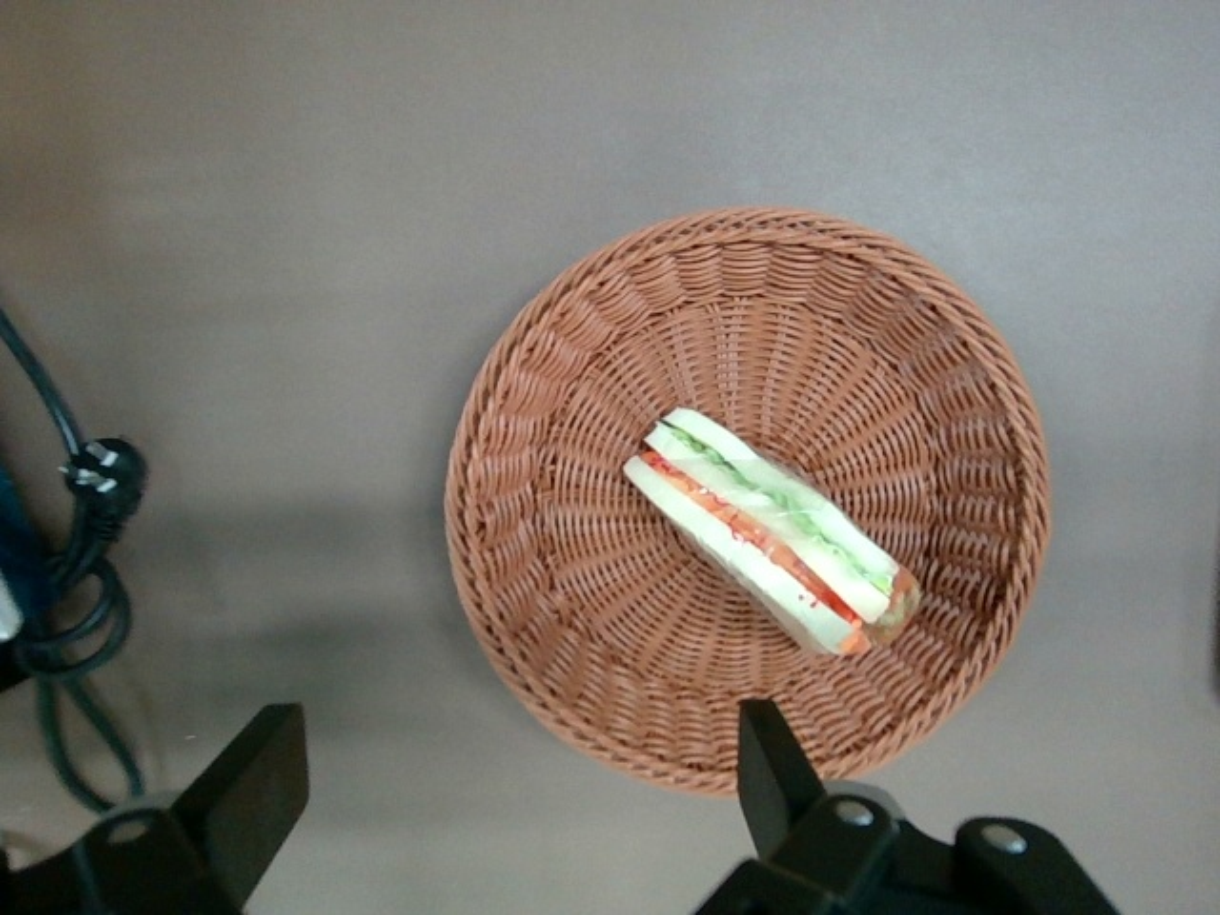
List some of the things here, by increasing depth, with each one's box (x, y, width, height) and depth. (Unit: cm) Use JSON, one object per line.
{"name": "wrapped sandwich", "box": [625, 408, 296, 246], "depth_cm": 29.5}
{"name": "brown wicker basket", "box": [446, 210, 602, 583], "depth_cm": 38.6}
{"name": "black power cable", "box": [0, 290, 147, 522], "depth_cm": 39.2}

